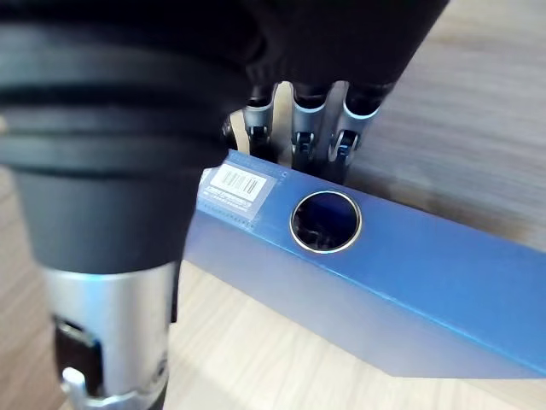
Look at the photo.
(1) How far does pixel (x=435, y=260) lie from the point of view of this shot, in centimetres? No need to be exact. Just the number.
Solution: 11
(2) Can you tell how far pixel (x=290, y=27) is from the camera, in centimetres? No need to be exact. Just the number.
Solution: 6
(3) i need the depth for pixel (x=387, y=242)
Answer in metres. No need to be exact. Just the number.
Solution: 0.11
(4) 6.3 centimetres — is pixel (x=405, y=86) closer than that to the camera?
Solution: No
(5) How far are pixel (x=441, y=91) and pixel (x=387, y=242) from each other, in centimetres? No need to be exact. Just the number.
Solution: 6
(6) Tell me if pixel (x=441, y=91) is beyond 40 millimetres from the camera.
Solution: Yes
